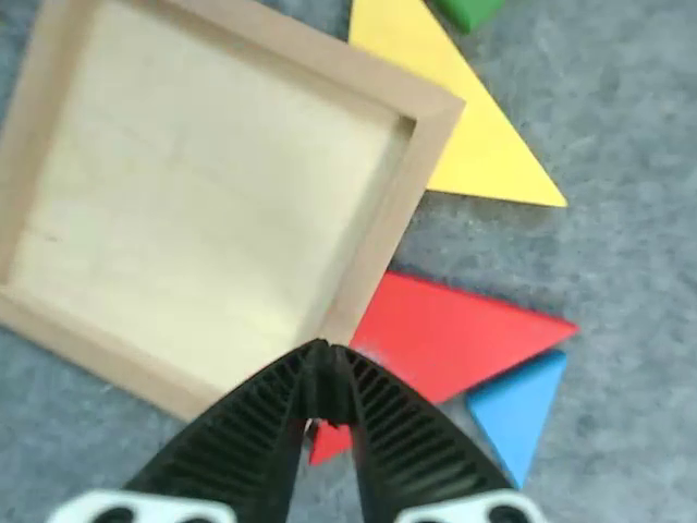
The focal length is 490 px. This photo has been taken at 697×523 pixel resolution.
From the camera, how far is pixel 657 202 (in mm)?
147

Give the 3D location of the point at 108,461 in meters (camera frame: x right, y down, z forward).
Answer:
(-0.088, 0.069, 0.171)

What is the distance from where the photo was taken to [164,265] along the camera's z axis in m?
0.156

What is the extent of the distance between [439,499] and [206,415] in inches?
1.77

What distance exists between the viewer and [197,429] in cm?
9.0

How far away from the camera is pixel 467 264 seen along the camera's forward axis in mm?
153

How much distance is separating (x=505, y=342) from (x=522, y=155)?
5.5 cm

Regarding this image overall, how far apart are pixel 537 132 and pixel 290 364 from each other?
98 millimetres

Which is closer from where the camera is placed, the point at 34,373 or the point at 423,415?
the point at 423,415

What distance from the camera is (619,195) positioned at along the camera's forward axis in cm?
14.8

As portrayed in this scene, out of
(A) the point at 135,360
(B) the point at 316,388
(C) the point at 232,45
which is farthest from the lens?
(A) the point at 135,360

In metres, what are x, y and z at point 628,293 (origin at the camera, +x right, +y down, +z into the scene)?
(0.083, 0.010, 0.152)

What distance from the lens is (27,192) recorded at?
0.505 feet

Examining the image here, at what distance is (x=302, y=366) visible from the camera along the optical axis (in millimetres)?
112

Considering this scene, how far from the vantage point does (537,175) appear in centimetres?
14.0

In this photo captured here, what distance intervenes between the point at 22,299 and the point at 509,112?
0.539 ft

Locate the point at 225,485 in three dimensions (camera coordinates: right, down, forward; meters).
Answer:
(-0.022, 0.036, 0.079)

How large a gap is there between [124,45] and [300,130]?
56 mm

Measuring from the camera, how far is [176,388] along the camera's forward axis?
15.6 cm

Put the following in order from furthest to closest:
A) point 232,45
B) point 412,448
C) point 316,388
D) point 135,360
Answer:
point 135,360
point 232,45
point 316,388
point 412,448

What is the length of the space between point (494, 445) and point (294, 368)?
0.250 ft

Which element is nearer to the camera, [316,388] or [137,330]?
[316,388]

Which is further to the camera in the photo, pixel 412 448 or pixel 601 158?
pixel 601 158
